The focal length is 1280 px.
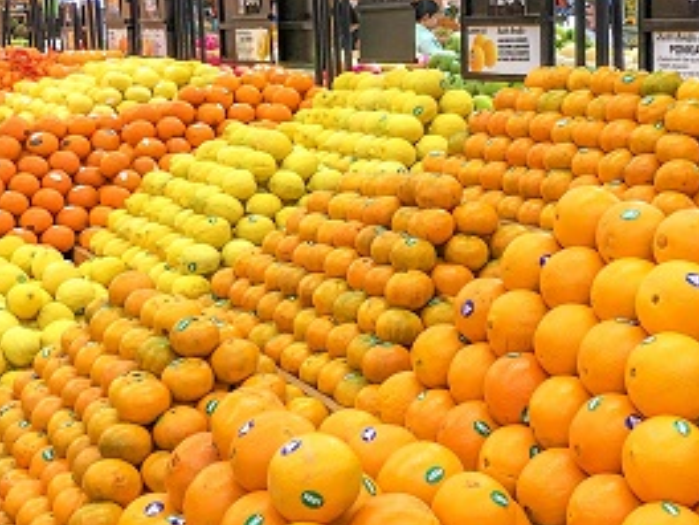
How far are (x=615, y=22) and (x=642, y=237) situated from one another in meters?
1.76

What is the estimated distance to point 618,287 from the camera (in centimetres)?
197

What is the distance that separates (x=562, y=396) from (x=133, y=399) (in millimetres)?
956

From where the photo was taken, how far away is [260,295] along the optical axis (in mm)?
3200

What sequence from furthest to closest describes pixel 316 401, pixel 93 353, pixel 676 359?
pixel 93 353 → pixel 316 401 → pixel 676 359

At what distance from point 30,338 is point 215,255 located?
614 mm

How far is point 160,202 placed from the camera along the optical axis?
4.33 meters

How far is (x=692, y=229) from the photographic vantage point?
6.56 feet

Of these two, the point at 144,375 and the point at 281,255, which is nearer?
the point at 144,375

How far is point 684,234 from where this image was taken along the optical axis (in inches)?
78.7

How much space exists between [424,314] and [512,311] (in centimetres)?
49

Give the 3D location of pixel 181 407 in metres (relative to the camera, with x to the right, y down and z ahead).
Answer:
(-0.33, 0.28, 2.56)

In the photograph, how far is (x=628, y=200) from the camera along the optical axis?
229 centimetres

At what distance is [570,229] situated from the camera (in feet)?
7.30

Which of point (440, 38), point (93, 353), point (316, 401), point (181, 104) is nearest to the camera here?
point (316, 401)

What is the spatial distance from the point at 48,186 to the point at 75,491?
249 centimetres

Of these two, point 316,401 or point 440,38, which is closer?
point 316,401

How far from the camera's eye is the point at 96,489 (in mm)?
2479

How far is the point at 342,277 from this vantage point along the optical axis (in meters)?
2.92

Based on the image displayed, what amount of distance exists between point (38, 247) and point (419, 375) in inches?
95.5

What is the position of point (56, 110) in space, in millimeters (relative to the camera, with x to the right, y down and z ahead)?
(-1337, -703, 5935)

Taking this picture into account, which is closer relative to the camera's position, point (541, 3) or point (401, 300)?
point (401, 300)

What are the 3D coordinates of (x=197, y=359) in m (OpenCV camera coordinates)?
(-0.30, 0.19, 2.61)
